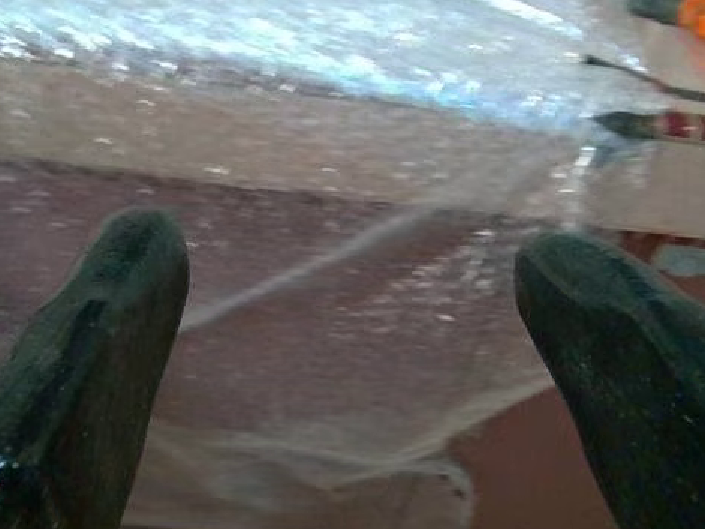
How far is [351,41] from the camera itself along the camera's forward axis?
0.32 metres

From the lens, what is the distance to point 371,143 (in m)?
0.32

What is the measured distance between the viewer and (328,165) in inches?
12.85

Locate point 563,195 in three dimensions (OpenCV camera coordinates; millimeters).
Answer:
(117, -39, 339)

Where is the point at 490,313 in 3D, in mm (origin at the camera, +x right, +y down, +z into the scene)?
(89, 32, 399)

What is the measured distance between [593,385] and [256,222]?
291 millimetres

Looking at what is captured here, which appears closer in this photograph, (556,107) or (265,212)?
(556,107)

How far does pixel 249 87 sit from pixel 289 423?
0.33m

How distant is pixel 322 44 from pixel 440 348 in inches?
8.81

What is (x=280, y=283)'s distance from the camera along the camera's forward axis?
387 mm

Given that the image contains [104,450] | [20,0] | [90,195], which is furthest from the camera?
[90,195]

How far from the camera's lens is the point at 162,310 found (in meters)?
0.09

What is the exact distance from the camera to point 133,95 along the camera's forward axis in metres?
0.30

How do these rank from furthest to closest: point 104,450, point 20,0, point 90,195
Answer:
1. point 90,195
2. point 20,0
3. point 104,450

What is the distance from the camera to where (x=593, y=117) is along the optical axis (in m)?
0.31

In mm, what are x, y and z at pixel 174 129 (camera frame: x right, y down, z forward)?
(-96, -73, 315)

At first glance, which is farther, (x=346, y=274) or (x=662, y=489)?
(x=346, y=274)

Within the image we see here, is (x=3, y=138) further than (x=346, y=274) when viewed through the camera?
No

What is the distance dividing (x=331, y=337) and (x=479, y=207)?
5.96 inches

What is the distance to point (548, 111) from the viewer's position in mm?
308

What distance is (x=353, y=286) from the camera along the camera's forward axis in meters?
0.39

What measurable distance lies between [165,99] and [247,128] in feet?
0.15

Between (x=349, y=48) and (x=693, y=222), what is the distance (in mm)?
233
